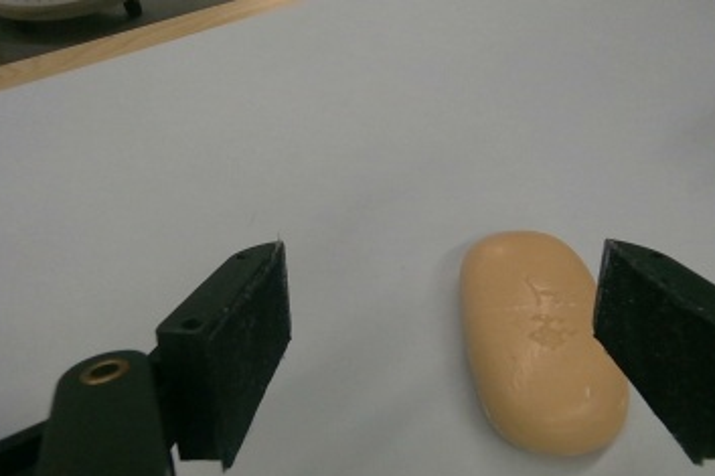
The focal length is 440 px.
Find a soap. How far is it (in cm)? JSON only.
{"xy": [549, 381], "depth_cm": 15.0}
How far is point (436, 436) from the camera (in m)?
0.161
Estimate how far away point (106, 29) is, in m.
1.494
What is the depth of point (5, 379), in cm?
17.3
